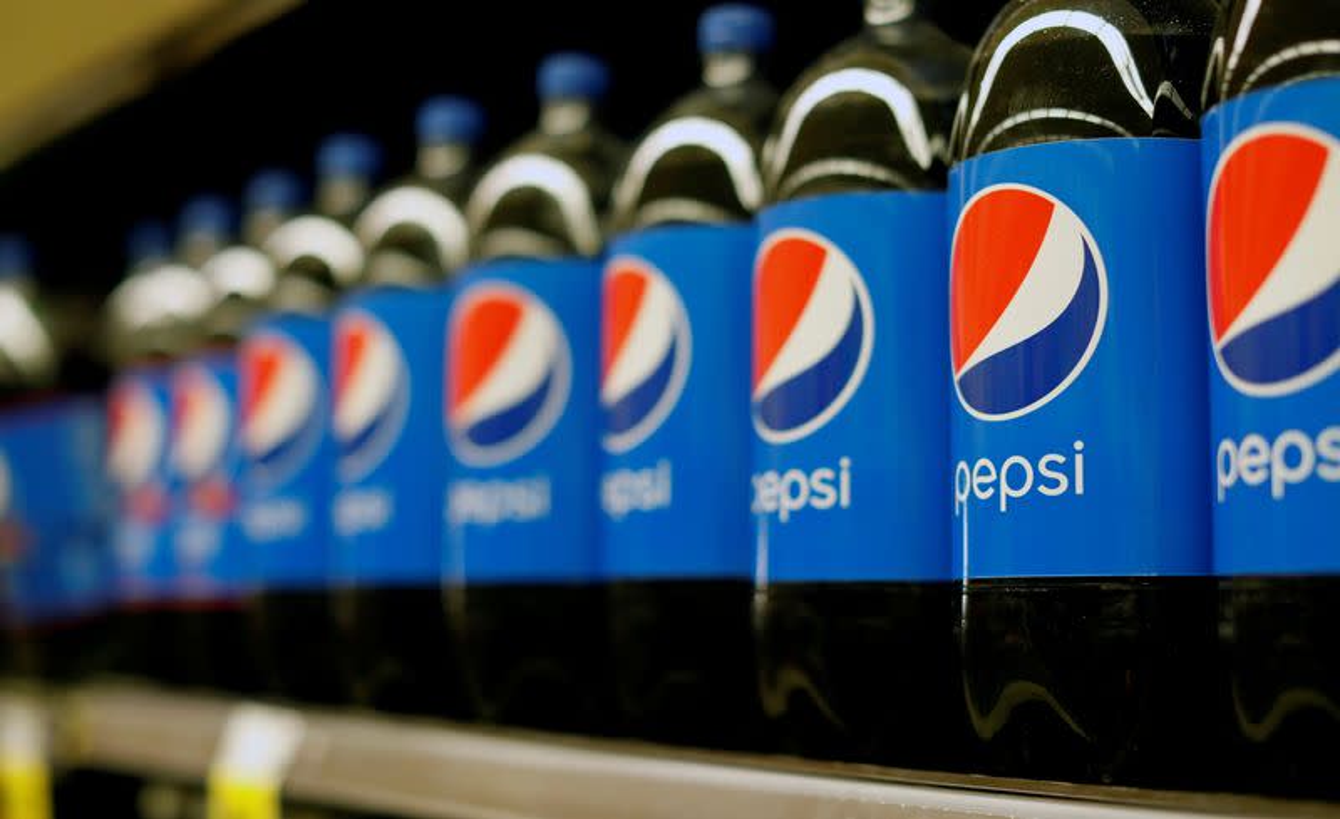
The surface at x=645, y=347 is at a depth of 1.131 m.
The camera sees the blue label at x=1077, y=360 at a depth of 0.907 m.
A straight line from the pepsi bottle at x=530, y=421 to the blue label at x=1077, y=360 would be 0.368 m long.
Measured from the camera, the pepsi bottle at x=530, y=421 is 1.213 m away.
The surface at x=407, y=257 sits 1.355 m from the camera.
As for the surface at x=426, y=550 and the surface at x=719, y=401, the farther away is the surface at x=426, y=550.
